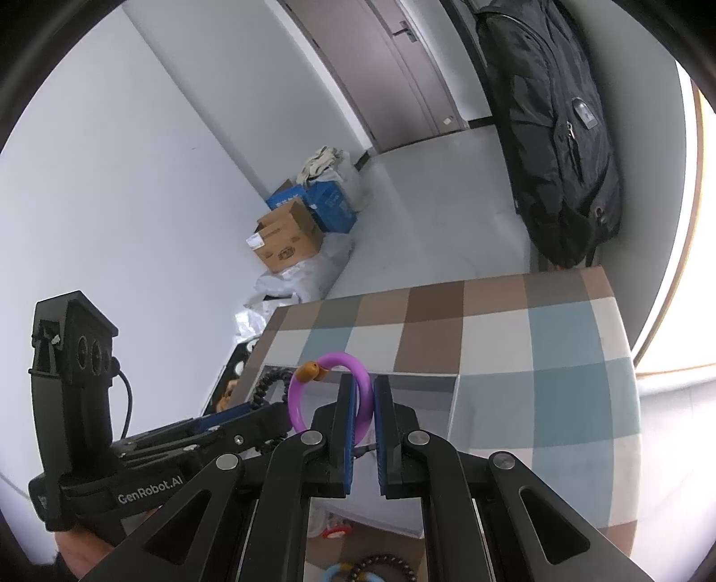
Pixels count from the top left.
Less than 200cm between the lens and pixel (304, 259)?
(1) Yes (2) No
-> 1
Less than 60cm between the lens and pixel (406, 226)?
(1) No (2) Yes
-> 1
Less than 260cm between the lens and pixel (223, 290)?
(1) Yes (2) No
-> 1
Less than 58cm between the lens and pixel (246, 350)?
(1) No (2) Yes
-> 1
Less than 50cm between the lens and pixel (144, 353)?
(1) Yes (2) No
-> 2
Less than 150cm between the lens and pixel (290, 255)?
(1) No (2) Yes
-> 2
